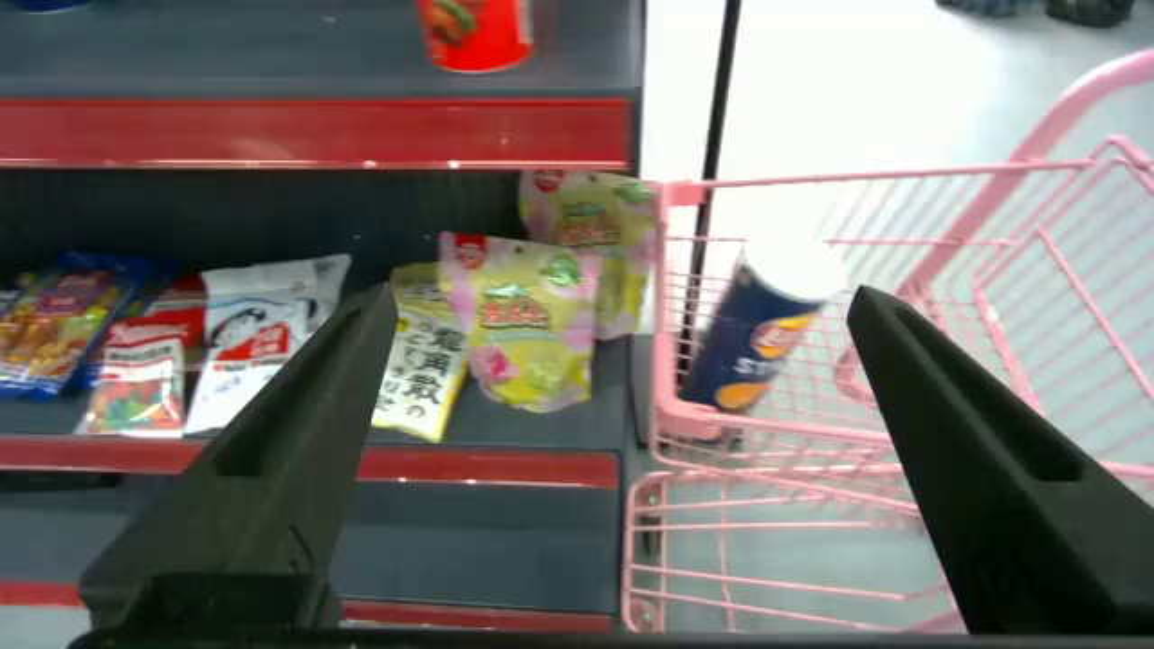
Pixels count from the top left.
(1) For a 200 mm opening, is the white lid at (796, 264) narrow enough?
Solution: yep
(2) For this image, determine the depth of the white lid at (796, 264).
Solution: 16.2 in
